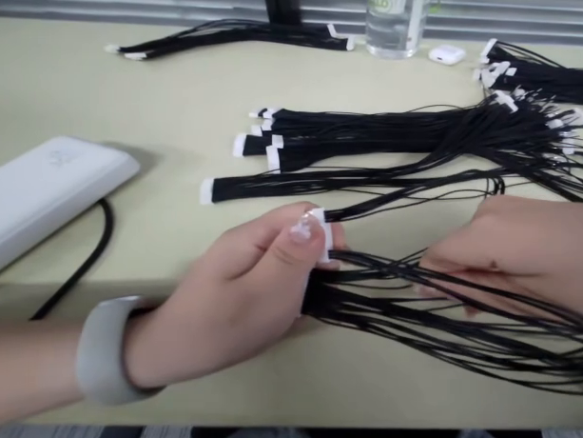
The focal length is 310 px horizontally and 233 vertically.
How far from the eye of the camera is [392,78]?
37.1cm

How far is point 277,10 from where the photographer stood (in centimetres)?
44.5

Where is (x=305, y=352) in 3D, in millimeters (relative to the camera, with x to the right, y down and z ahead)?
(10, 99, 185)

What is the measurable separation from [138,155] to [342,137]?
0.601 feet

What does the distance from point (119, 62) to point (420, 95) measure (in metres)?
0.38

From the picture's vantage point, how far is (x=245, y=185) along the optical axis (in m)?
0.27

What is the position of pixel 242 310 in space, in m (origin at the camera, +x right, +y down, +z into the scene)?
(-0.018, 0.048, 0.137)

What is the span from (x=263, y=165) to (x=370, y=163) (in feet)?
0.31

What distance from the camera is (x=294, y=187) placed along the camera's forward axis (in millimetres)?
262

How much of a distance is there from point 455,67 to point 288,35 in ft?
0.83

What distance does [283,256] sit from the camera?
0.14 m

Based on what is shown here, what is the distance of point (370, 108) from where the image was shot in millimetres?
335

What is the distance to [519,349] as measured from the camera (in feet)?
0.47

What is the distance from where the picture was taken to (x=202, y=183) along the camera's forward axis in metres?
0.28

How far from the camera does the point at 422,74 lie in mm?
370

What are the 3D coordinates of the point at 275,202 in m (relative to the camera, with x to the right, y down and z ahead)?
(-0.011, -0.018, 0.256)
